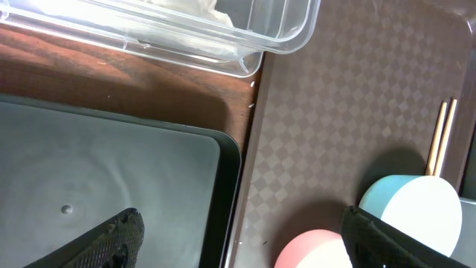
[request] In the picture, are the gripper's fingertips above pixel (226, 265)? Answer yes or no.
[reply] Yes.
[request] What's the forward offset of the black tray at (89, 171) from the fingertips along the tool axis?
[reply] About 102 mm.
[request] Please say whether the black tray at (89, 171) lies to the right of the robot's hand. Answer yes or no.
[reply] No.
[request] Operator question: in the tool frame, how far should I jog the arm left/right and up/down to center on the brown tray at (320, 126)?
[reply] Right: 89 mm and down: 37 mm.
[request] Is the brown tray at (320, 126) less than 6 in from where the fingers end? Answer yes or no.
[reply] No.
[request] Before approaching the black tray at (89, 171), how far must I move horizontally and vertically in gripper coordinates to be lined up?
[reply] Left: 130 mm and down: 49 mm.
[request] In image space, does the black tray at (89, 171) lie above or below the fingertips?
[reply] Above.
